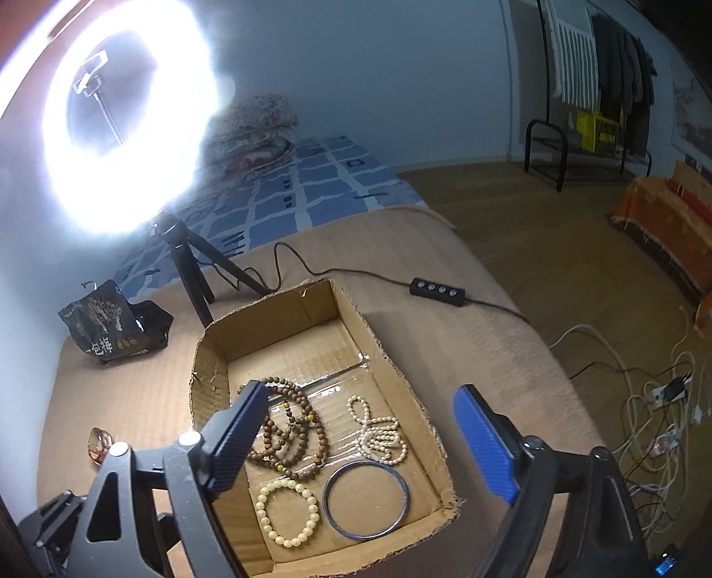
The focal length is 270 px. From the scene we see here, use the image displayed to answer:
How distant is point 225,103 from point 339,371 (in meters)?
1.024

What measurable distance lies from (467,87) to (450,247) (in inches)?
60.65

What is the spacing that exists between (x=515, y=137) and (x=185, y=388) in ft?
7.107

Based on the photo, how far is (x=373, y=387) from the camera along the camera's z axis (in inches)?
10.18

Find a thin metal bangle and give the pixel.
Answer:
[366,499]

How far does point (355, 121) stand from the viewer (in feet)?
4.061

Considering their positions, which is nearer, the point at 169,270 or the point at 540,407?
the point at 540,407

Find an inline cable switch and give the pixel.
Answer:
[438, 291]

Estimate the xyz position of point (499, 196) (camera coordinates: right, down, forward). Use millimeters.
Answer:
(711, -571, 1167)

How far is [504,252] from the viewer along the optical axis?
2.894 feet

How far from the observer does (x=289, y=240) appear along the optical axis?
1.608ft

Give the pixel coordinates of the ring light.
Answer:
[129, 120]

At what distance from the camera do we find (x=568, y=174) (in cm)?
127.2

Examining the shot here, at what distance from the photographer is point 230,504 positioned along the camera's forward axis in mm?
164

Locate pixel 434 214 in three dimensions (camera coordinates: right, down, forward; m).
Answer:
(0.139, -0.174, 0.472)

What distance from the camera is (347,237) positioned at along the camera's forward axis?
459mm

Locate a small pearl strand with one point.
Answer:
(378, 434)

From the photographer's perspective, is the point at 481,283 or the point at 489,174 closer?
the point at 481,283

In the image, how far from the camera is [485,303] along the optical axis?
0.303 meters

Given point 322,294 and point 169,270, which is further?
point 169,270

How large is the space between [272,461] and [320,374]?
10.3 cm
